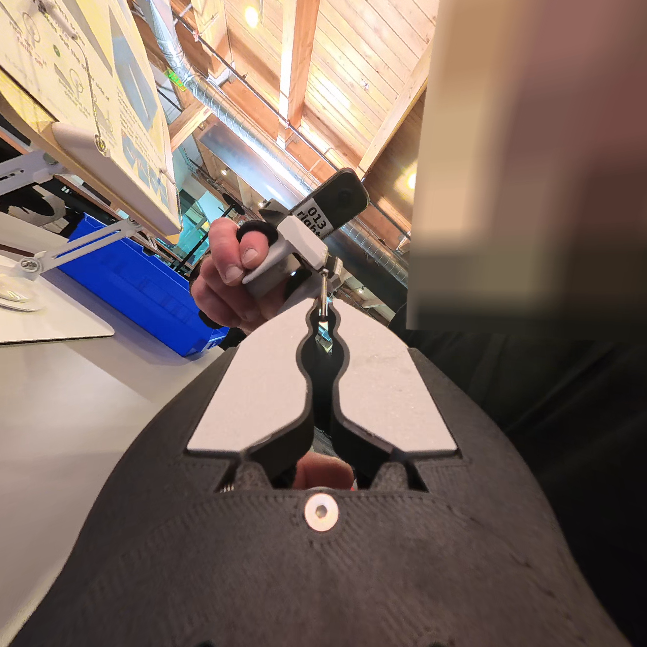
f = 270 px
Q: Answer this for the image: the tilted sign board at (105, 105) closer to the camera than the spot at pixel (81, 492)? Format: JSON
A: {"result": false}
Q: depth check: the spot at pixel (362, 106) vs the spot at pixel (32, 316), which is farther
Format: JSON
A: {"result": "spot at pixel (362, 106)"}
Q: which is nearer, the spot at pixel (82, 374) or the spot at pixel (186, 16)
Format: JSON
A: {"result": "spot at pixel (82, 374)"}
